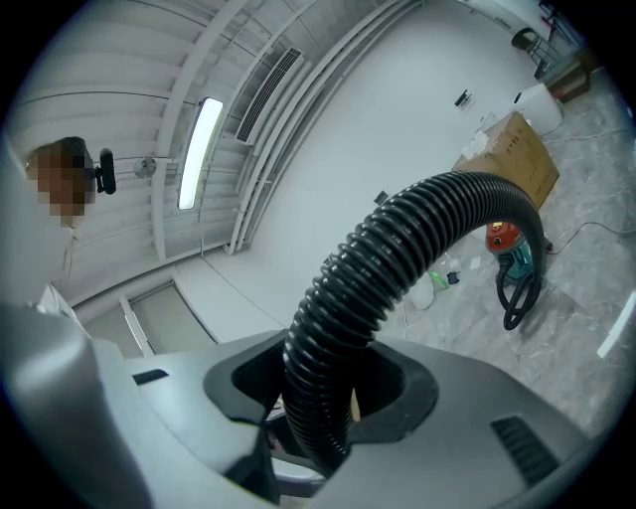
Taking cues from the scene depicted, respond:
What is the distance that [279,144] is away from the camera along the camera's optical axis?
65.10 inches

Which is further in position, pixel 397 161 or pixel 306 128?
pixel 306 128

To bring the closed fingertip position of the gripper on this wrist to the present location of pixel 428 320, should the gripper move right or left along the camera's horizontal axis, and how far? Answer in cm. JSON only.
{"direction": "right", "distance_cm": 94.2}

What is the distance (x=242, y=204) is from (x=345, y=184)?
148.1 cm

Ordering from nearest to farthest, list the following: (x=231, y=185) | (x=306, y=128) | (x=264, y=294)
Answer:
(x=306, y=128) < (x=231, y=185) < (x=264, y=294)

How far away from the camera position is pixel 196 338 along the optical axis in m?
1.515

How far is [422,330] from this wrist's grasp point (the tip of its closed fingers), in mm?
1420

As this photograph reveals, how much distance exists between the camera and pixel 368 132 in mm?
1508

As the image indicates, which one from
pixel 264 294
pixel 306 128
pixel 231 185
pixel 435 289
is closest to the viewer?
pixel 435 289

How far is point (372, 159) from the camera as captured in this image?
5.286ft

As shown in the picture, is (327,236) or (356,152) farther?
(327,236)

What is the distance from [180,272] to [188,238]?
549 mm

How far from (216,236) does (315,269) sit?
1.866 metres

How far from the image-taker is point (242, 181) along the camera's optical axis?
1.943 metres

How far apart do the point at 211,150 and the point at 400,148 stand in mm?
2135

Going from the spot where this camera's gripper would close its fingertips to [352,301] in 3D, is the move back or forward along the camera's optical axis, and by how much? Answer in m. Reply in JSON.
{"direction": "back", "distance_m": 0.045}

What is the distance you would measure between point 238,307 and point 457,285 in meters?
2.645

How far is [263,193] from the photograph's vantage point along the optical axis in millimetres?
2303

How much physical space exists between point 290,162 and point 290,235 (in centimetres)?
113.8

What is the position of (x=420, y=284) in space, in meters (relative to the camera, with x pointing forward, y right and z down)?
(1.251, 0.942, 0.268)

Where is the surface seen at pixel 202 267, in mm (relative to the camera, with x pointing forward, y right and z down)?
(2060, -1905, 188)

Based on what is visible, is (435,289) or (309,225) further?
(309,225)

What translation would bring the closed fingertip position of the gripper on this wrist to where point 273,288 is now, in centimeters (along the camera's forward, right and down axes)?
(251.4, -83.6, 53.5)

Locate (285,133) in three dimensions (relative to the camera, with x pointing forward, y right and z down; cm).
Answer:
(157.6, -44.1, -155.6)

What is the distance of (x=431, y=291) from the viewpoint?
1.261 m

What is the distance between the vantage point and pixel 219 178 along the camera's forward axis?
1.700 metres

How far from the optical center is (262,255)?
2.839 metres
